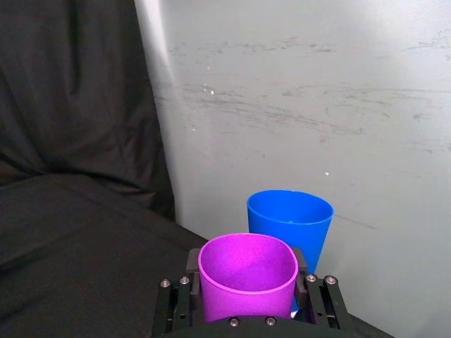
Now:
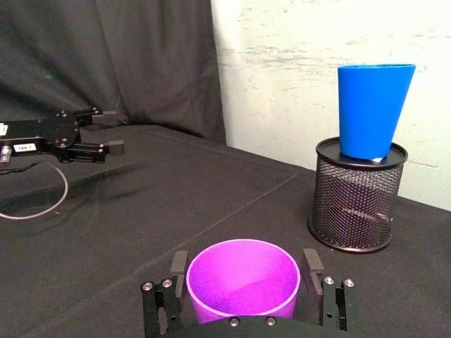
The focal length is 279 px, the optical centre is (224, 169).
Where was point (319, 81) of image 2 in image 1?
[258, 128]
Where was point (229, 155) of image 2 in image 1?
[152, 230]
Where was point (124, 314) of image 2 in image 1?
out of view
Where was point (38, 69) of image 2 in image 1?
out of view
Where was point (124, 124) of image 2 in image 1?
[41, 173]
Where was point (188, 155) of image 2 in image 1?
[105, 232]
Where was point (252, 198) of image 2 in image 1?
hidden
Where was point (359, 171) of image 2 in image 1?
out of view
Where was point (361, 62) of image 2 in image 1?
[298, 115]
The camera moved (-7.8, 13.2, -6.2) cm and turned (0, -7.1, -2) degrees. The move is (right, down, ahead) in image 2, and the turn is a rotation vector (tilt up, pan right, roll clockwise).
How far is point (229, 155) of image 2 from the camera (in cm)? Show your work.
In image 1: (152, 230)
Lens distortion: small
With the camera's turn undone = (152, 230) rotated by (0, 7.1, 2) degrees = (186, 227)
Parallax in y = 227 − 155 = 72 px
Pixels from centre = 227 − 169 = 58 px
Depth = (focal length × move down − pixels from centre × move ahead) ÷ parallax = (279 × 13.2 − 58 × (-6.2)) ÷ 72 = (3682.8 − (-359.6)) ÷ 72 = 4042.4 ÷ 72 = 56.1 cm
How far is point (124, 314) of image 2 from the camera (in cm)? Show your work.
In image 1: out of view, so can't triangulate
Depth ≈ 22.8 cm
